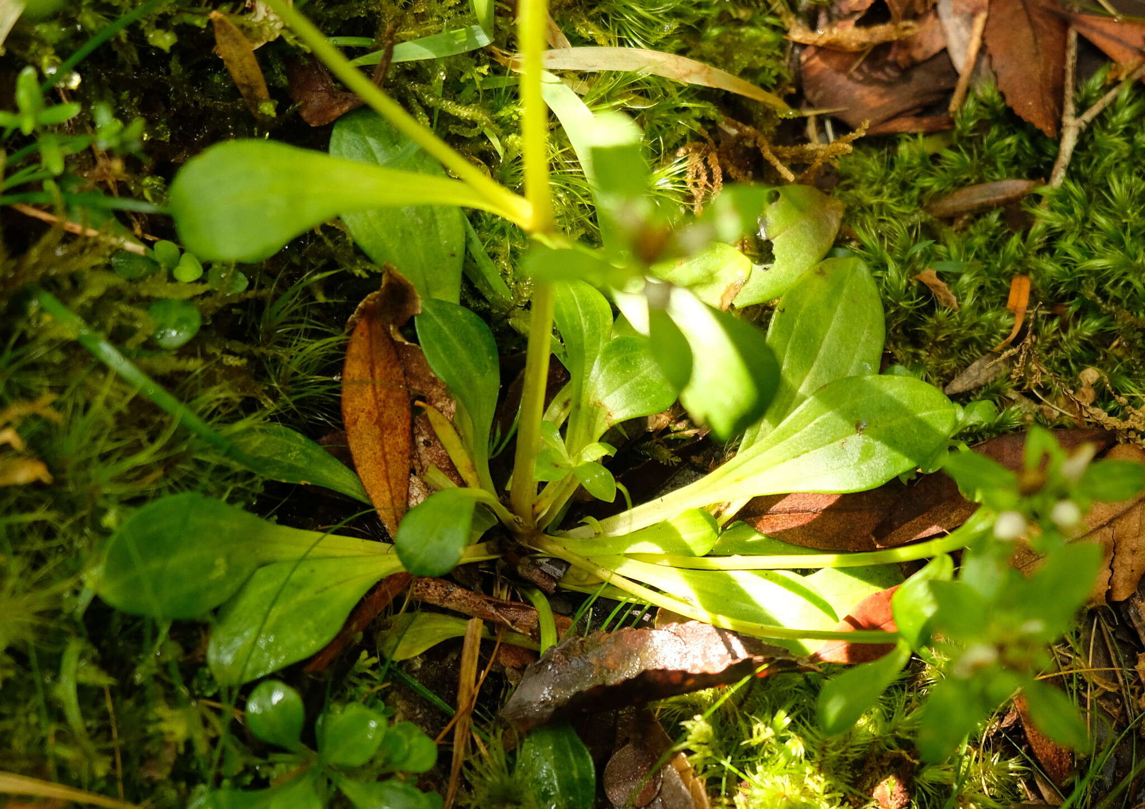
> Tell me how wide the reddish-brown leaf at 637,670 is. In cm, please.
The width of the reddish-brown leaf at 637,670 is 1.2 centimetres.
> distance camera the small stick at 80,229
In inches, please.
The small stick at 80,229 appears at a camera distance of 6.2 inches.
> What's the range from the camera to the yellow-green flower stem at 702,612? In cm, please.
The yellow-green flower stem at 702,612 is at a depth of 17.6 centimetres.
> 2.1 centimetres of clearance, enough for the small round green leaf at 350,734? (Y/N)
Y
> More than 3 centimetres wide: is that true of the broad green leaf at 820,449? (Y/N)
N
